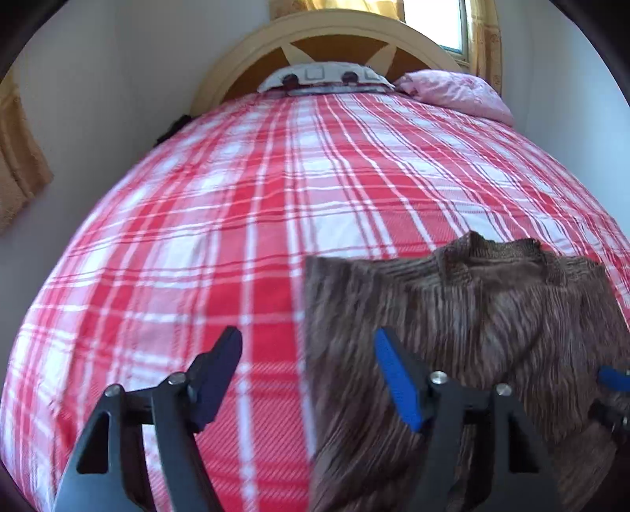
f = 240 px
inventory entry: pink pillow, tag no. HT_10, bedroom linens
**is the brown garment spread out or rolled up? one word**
spread

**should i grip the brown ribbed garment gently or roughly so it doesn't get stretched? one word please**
gently

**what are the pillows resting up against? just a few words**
the wooden headboard

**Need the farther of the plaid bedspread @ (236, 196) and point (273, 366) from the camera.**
The plaid bedspread @ (236, 196)

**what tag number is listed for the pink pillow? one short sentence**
the pink pillow's tag number is HT_10.

